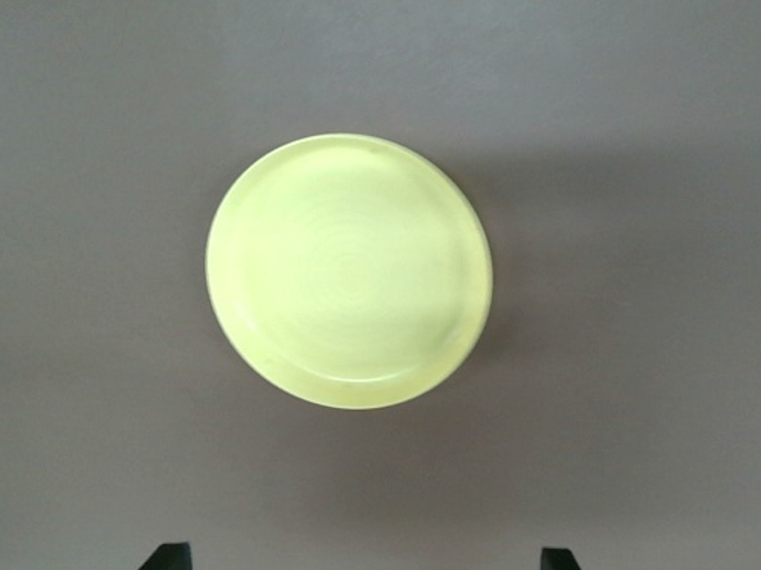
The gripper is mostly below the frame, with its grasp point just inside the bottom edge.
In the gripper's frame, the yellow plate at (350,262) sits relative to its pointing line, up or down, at 0.087 m up.
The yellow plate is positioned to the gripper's left.
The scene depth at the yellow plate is 0.400 m.
